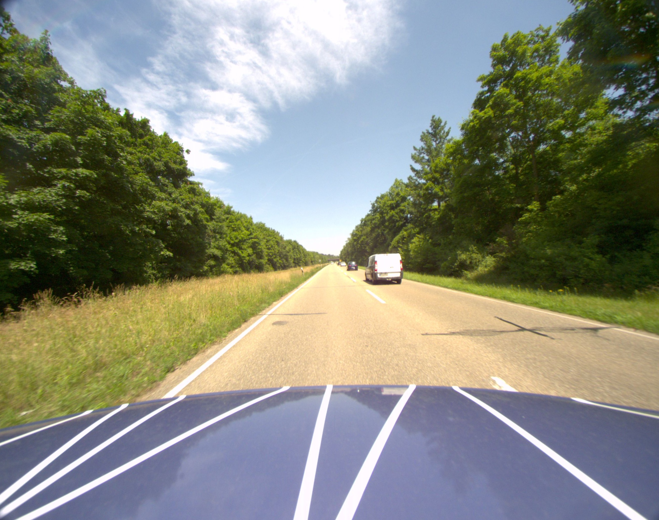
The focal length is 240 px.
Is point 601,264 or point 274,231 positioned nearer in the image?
point 601,264

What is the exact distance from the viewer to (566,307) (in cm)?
648

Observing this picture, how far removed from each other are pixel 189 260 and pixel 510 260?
1174 inches

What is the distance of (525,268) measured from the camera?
44.9 feet

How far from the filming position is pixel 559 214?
15931 millimetres

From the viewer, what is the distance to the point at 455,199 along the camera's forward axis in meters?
20.0

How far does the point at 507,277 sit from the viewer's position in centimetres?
1428

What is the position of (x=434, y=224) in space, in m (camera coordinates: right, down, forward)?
(13.14, -4.39, 30.73)

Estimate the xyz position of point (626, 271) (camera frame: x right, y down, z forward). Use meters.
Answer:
(10.65, 0.41, 8.79)

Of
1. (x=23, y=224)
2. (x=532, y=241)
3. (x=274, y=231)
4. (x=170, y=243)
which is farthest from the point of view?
(x=274, y=231)

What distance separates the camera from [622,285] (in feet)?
28.2

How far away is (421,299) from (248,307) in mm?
6934

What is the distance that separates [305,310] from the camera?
8.52 m

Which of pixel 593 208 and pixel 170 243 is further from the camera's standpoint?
pixel 170 243

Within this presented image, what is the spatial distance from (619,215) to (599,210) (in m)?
0.63

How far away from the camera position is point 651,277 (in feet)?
25.4

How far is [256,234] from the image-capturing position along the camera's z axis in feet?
172

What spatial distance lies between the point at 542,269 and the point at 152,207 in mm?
25738

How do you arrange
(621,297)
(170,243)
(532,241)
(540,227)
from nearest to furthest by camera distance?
(621,297) < (532,241) < (540,227) < (170,243)

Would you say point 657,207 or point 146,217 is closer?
point 657,207

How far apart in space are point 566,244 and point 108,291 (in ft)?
94.5

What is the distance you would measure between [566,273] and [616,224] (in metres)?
2.48

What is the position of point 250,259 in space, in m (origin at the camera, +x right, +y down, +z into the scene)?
(-16.50, -0.08, 51.10)
